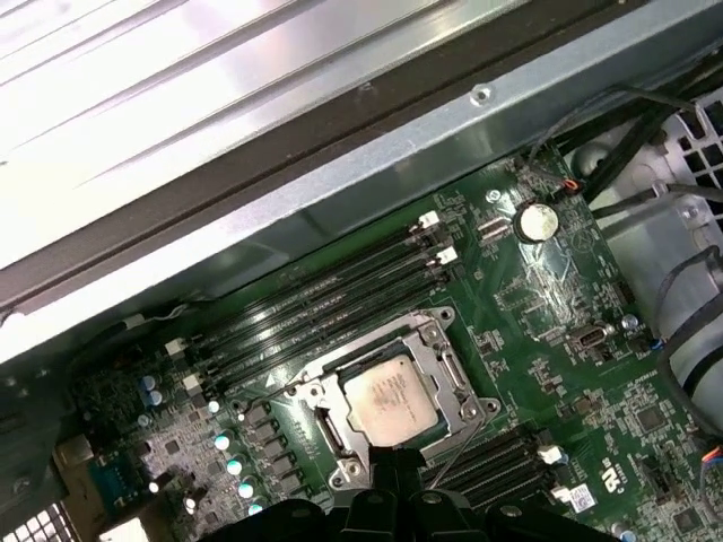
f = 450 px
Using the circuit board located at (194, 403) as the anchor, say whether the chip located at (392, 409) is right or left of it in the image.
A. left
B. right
B. right
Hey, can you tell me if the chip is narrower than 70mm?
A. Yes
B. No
A. Yes
